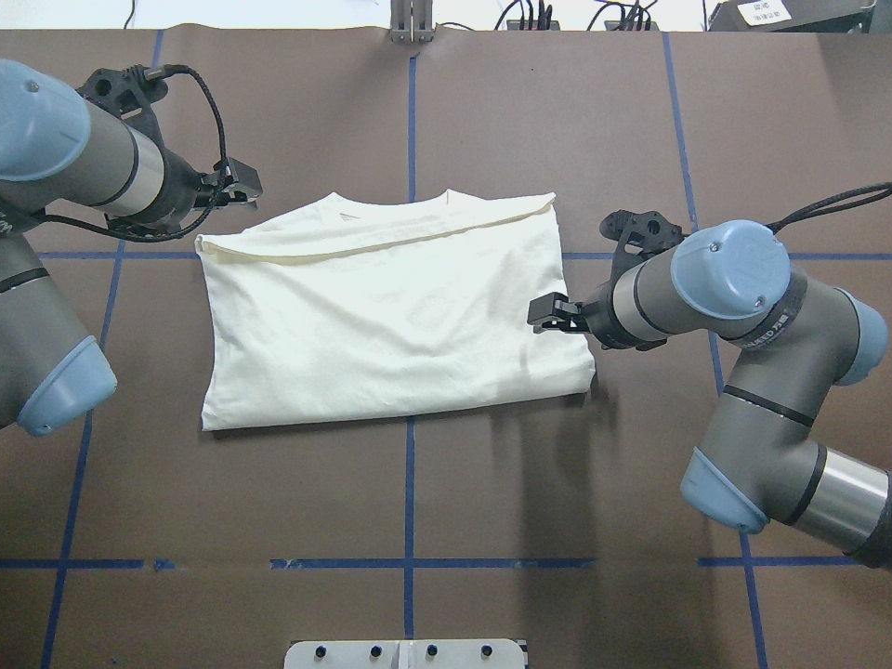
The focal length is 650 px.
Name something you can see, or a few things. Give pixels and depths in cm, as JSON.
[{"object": "aluminium frame post", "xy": [411, 20], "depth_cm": 99.1}, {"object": "black box on desk", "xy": [727, 16], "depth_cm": 112.3}]
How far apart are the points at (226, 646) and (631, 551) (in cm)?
47.5
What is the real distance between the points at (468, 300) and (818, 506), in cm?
46.4
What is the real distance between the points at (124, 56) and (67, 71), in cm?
8.8
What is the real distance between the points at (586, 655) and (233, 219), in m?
0.716
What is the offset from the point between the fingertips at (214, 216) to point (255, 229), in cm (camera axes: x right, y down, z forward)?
0.1, -1.3, 17.0
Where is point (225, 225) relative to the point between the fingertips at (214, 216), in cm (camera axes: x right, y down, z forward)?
-4.4, -2.0, 18.0
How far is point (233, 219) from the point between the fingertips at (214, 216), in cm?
19.2
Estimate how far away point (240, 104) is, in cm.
98.4
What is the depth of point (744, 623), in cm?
73.5
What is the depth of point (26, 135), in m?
0.411
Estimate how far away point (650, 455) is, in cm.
80.2
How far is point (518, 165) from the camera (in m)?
0.948
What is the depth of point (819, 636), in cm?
73.5
